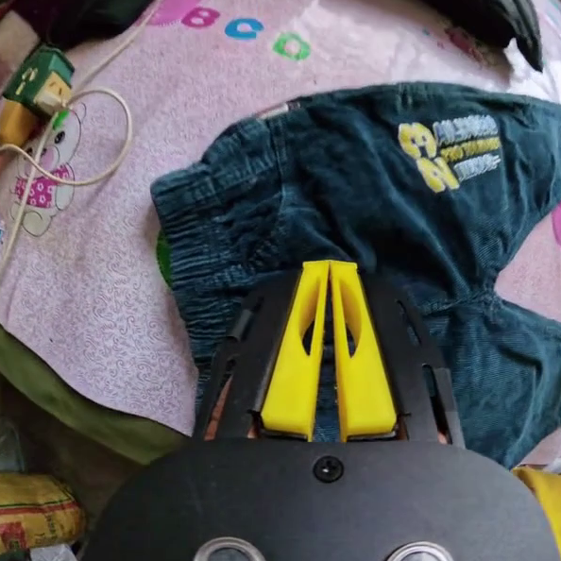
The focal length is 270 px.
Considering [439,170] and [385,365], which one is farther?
[439,170]

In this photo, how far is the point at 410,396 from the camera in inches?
2.49

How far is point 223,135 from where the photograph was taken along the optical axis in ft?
0.607

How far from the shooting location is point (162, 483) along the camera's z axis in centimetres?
4.7

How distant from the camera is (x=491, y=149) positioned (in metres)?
0.220

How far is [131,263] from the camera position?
19.8cm

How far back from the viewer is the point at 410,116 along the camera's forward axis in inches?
8.26

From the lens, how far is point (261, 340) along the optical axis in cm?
8.5

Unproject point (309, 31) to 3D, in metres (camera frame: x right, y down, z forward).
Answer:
(0.020, -0.270, 0.211)

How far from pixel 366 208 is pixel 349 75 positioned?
0.154 metres

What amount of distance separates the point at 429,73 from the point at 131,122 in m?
0.327

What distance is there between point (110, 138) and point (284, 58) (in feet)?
0.604

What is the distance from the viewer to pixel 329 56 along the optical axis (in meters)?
0.213

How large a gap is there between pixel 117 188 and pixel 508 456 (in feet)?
1.602

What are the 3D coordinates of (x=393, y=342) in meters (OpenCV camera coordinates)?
(0.036, 0.020, 0.079)

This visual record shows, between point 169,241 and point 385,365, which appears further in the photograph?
point 169,241

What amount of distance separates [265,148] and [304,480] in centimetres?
20.6

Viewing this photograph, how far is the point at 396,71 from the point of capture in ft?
0.718

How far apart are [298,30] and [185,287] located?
11.25 inches

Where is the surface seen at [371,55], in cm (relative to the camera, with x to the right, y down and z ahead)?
(9.1, -25.0, 21.7)
